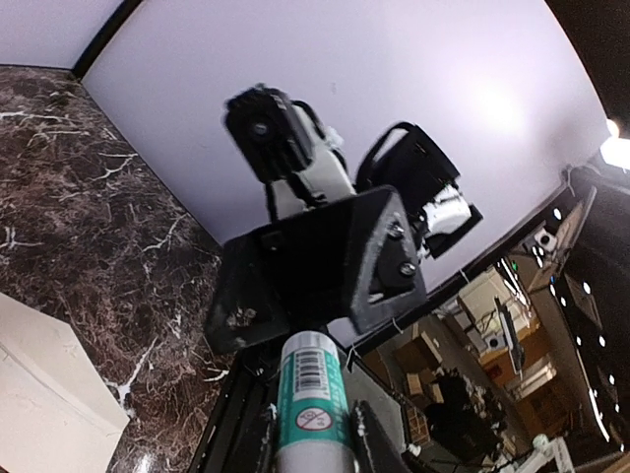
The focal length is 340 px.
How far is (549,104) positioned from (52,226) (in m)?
0.965

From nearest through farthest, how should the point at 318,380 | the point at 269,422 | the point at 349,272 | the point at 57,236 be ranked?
the point at 269,422 → the point at 318,380 → the point at 349,272 → the point at 57,236

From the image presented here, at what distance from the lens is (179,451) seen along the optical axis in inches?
12.41

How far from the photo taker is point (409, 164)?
9.59 inches

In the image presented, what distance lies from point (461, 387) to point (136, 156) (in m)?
3.556

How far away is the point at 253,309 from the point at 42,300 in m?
0.283

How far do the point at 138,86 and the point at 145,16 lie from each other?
0.179 metres

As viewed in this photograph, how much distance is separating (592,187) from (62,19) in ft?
3.835

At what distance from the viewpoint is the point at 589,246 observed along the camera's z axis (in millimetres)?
3223

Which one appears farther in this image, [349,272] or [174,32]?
[174,32]

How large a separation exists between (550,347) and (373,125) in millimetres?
4926

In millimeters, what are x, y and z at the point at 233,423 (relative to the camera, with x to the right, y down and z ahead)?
(-101, 255, 411)

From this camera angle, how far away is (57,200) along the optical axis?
0.393m

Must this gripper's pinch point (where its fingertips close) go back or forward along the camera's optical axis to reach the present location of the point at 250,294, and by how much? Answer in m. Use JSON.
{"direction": "forward", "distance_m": 0.097}

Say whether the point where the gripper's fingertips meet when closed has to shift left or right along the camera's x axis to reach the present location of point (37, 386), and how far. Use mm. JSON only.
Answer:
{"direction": "left", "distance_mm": 260}

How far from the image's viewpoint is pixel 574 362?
11.415 feet

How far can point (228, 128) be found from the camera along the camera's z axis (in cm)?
17.7

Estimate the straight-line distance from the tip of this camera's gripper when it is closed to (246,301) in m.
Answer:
0.108

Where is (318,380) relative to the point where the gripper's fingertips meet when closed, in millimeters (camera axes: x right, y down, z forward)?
(1, -9, 7)

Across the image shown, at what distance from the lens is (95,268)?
0.392m

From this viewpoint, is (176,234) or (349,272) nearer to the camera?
(349,272)

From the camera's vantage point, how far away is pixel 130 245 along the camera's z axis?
1.564 feet

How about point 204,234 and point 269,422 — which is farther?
point 204,234

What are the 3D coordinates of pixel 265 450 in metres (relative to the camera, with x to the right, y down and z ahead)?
(-0.010, 0.050, 0.068)

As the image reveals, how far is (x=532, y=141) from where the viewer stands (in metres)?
0.626

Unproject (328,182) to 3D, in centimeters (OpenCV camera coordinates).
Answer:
(1.3, -3.3, 20.1)

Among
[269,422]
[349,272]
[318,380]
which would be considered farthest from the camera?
[349,272]
